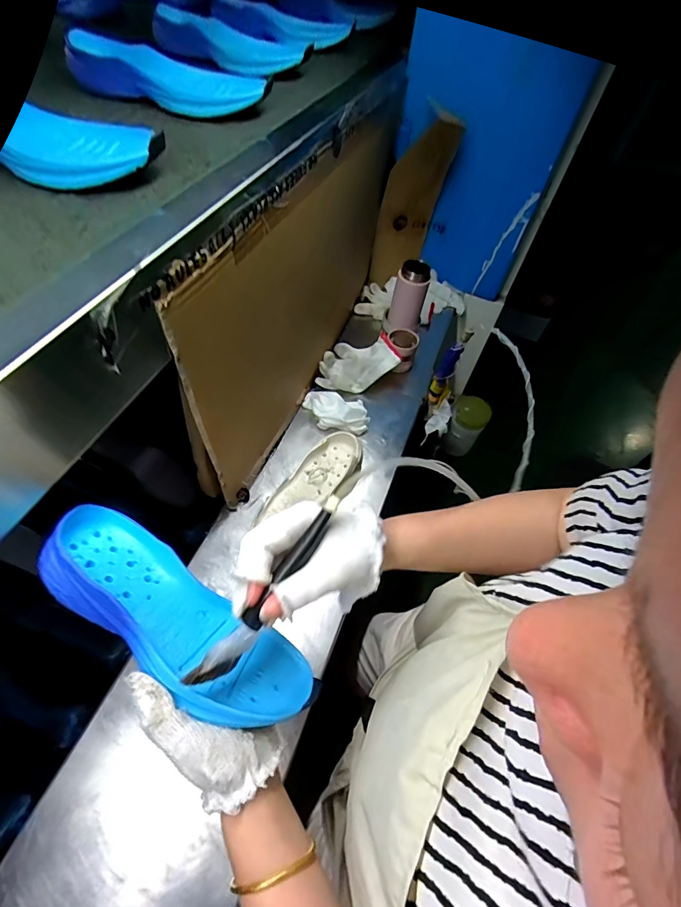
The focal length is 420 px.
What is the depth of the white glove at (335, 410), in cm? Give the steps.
Edges: (302, 407), (369, 418)
Real span ≈ 12.7 cm
Apparent span = √((369 − 302)² + (418 − 407)²) = 68 px
Depth = focal length × real span ÷ apparent span = 420 × 12.7 ÷ 68 = 78.4 cm
